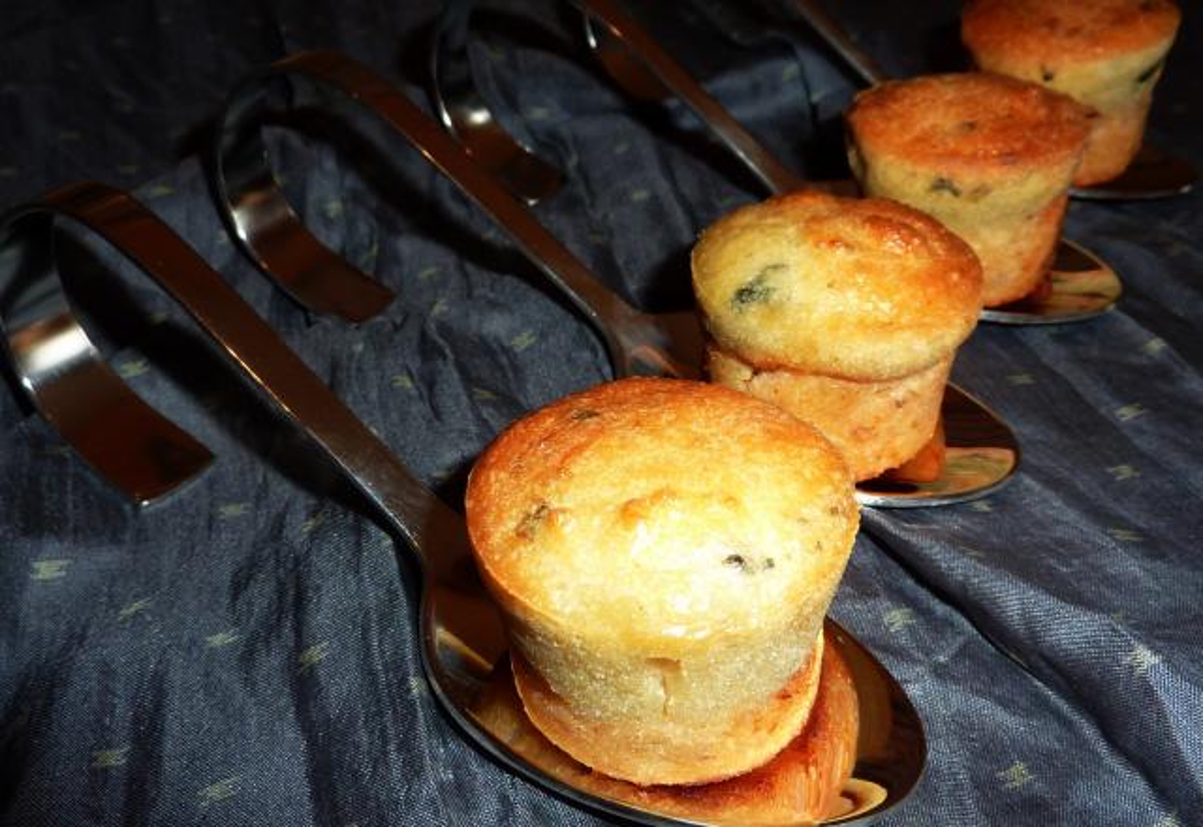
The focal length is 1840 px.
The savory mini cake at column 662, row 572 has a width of 1.7 in.
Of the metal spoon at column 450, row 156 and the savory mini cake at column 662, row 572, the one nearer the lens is the savory mini cake.
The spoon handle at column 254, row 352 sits 8.2 in from the camera.
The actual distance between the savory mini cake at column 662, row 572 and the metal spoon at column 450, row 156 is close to 3.3 in.
